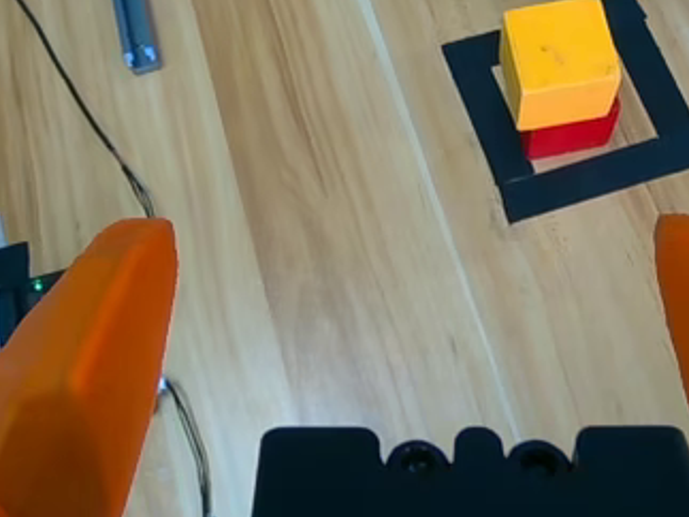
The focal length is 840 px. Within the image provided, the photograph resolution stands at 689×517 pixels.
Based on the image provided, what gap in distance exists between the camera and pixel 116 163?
429 millimetres

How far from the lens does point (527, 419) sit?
36.7cm

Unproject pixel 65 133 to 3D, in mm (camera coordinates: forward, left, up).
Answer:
(438, 145, 65)

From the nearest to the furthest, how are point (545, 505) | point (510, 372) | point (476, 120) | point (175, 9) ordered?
1. point (545, 505)
2. point (510, 372)
3. point (476, 120)
4. point (175, 9)

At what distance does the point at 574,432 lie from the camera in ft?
1.190

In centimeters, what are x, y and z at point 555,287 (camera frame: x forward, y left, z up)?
(38.1, -9.7, -1.3)

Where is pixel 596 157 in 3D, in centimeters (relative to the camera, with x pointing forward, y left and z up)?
(39.5, -12.1, 4.9)

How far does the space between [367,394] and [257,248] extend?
8.8cm

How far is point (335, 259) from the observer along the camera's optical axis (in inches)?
15.71

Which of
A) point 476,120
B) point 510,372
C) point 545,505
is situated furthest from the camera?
point 476,120

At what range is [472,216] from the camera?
1.298 ft

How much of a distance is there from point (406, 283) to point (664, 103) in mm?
154

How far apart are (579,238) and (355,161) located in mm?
114

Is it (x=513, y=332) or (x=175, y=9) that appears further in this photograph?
(x=175, y=9)

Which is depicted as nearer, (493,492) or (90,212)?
(493,492)

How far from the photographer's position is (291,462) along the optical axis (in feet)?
0.268

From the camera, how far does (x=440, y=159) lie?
40.6 cm

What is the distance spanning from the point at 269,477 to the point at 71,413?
0.034 meters

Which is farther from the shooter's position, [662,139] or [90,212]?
[90,212]

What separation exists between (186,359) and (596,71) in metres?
0.222

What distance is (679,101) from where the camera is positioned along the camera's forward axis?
397mm

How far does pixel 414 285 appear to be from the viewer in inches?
15.38

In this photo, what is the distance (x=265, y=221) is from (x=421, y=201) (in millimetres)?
76
